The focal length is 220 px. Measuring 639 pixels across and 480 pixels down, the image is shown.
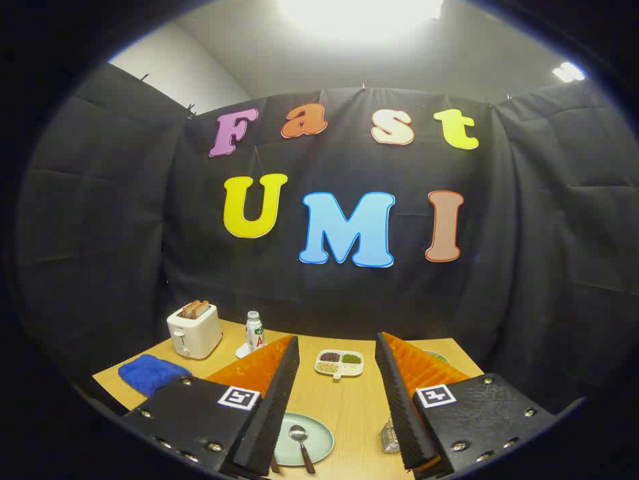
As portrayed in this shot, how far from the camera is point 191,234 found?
1022mm

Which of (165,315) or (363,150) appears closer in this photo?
(363,150)

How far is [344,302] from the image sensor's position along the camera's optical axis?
84.6 centimetres

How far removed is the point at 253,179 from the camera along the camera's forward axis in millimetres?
947

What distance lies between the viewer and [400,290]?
0.801 metres

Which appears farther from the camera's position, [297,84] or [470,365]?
[297,84]

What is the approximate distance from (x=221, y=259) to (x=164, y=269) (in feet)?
1.610

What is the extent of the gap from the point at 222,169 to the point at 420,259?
3.358 feet

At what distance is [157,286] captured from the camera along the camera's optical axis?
3.457 feet

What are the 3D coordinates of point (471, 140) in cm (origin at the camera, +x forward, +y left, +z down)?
(73.7, -67.7, -53.8)

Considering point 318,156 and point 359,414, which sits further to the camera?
point 318,156

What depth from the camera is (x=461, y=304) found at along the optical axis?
74.1 centimetres

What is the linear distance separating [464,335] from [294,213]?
0.960 meters

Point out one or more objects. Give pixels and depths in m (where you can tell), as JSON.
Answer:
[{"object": "small white divided dish", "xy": [339, 363], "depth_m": 0.634}, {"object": "small bottle", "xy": [254, 330], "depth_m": 0.649}, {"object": "wire cutlery holder", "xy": [390, 438]}, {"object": "pale green plate", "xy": [316, 434]}, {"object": "white toaster", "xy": [194, 329], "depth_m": 0.577}, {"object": "blue cloth", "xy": [151, 373]}]

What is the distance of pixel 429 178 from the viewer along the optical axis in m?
0.780

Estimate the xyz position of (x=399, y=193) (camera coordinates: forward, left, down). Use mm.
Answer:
(806, -305, -210)

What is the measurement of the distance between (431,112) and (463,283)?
2.930ft

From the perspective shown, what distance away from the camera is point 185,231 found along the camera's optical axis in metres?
1.032
